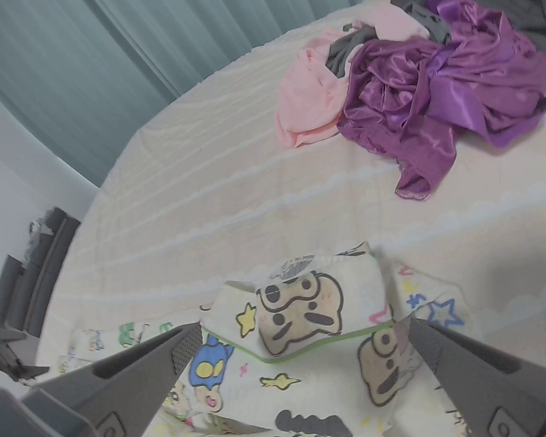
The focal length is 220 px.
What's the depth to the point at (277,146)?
around 12.0 inches
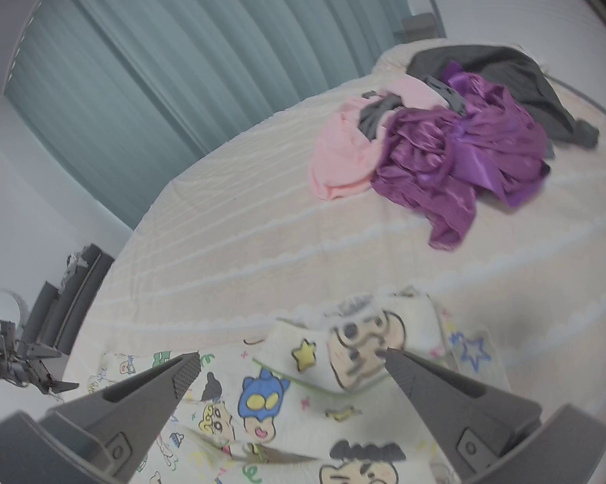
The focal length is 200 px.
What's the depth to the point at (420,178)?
around 7.9 inches
